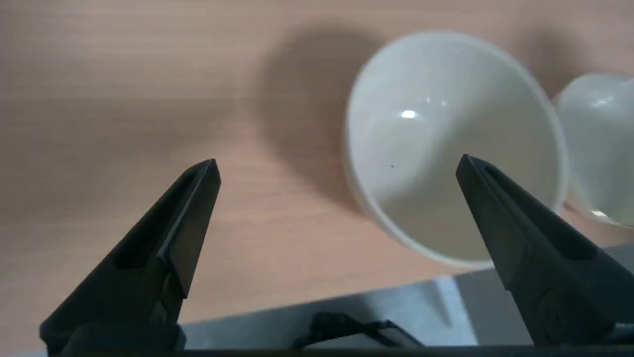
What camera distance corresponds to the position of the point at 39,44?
20.9cm

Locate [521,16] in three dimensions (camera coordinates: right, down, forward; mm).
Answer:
(196, -160, 306)

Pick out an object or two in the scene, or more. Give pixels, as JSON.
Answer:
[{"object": "deep bowl", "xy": [456, 149]}]

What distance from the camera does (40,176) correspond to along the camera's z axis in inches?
7.88

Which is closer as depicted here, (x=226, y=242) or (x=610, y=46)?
(x=226, y=242)

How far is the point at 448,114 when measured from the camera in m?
0.25

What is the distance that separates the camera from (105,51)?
0.22m

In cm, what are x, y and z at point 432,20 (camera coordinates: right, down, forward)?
(10.0, -14.2, 27.8)

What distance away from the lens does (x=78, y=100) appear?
8.27 inches

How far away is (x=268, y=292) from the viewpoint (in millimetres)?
224

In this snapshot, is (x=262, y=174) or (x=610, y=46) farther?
(x=610, y=46)

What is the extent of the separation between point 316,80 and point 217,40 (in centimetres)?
7.8

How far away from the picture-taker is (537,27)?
1.009 feet

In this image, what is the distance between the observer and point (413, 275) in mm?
250

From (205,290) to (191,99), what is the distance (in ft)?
0.43

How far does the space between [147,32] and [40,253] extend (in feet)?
0.53

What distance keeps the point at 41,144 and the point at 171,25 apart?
11.6 centimetres
